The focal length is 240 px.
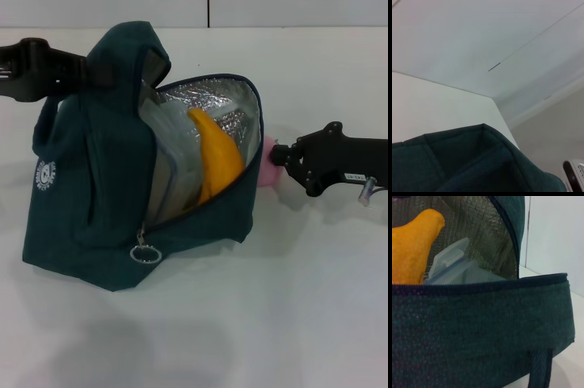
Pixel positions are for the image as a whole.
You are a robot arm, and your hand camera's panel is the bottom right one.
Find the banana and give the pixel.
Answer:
[405,248]

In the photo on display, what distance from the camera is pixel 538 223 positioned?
0.551m

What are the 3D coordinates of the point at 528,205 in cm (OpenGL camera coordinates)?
(9.4, 20.0, -56.1)

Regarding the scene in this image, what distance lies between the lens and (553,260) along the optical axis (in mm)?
546

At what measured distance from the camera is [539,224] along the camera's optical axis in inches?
21.60

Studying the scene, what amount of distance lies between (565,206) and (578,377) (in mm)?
327

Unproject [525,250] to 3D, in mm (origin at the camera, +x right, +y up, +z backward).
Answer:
(96, 107, -619)

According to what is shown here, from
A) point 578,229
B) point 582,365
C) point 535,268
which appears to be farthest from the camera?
point 535,268

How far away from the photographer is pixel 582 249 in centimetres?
46.8

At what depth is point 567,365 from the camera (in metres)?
0.332

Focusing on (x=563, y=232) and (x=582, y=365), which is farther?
(x=563, y=232)

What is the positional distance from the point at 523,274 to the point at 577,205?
0.696 ft

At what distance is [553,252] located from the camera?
538mm

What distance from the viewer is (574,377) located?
311 millimetres

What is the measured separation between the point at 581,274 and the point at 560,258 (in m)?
0.061

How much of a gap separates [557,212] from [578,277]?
140mm

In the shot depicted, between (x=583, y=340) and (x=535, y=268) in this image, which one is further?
(x=535, y=268)

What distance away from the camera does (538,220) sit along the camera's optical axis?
1.798 feet
